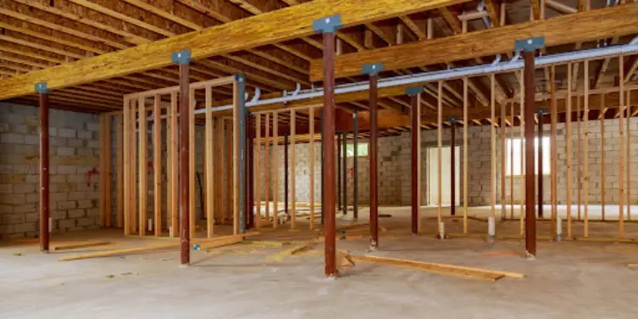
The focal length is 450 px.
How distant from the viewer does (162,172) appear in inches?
427

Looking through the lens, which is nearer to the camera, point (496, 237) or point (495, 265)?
point (495, 265)

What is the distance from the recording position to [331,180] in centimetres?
448

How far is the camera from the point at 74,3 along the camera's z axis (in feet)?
15.9

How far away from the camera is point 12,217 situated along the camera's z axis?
8742 mm

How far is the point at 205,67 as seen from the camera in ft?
23.7

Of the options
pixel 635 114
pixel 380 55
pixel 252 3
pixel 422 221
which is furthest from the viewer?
pixel 635 114

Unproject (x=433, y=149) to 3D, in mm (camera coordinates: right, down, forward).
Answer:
(4271, -364, 16625)

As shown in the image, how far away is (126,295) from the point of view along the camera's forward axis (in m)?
3.94

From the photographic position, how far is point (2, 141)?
8.60 meters

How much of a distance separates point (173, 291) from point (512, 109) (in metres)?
7.90

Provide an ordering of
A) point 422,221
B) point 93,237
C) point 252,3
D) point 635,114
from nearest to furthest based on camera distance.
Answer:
point 252,3 → point 93,237 → point 422,221 → point 635,114

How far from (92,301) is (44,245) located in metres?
3.52

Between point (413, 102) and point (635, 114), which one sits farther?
point (635, 114)

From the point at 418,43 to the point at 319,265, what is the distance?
3.37 metres

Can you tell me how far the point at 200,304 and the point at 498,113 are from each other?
10.6 meters

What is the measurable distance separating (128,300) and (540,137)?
9431 mm

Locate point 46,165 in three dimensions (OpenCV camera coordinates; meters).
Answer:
(-4.08, 0.08, 6.66)

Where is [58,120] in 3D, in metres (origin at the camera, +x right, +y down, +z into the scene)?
(-5.60, -0.83, 9.56)

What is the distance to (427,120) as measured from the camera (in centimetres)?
1258

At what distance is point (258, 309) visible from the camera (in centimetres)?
343

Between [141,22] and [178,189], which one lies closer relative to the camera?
[141,22]

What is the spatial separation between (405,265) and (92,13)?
14.7ft
